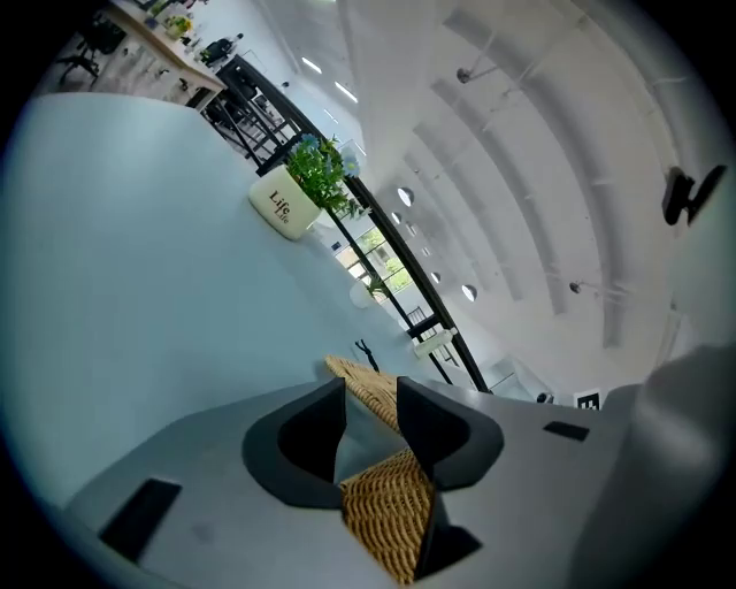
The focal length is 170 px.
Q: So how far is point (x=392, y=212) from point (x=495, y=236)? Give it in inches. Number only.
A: 162.2
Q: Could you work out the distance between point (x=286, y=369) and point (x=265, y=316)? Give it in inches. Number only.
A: 2.1
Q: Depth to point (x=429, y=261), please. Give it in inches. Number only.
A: 280.9
